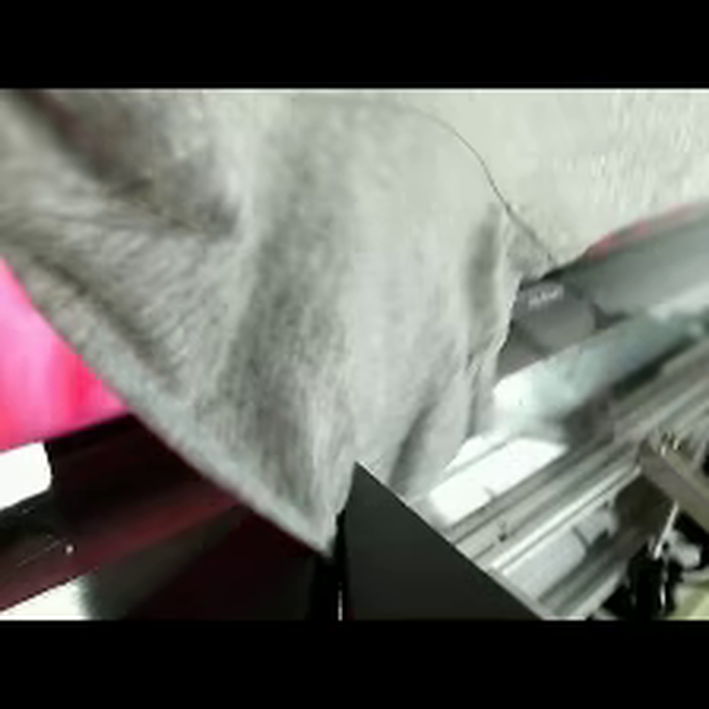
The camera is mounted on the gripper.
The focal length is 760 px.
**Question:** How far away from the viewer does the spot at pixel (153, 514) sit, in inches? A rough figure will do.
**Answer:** Maybe 9 in.

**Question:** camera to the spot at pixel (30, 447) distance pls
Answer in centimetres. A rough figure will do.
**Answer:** 19 cm from the camera.

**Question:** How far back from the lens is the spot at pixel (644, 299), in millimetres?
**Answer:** Depth: 404 mm.

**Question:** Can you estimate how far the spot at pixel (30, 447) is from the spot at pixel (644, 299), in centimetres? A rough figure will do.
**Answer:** My estimate is 33 cm.

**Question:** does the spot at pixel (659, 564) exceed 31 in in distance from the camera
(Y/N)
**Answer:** N.

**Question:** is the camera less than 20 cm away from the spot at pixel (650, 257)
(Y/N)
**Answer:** N.

